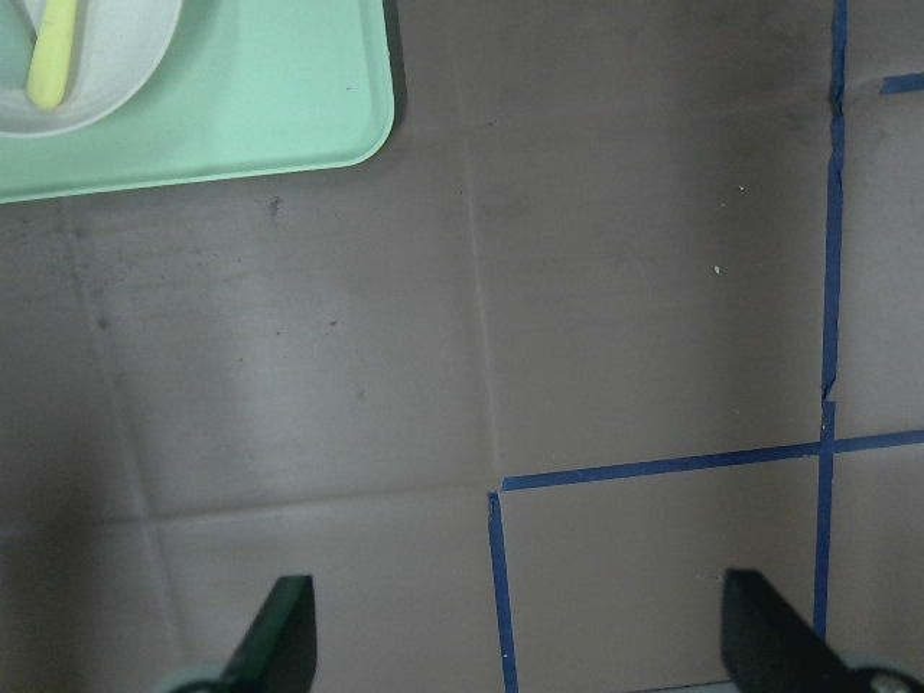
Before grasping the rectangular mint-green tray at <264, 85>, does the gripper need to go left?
Yes
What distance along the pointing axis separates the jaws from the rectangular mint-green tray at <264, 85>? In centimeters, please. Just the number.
25.5
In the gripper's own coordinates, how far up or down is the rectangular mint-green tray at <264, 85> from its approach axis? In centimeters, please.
up 18.7
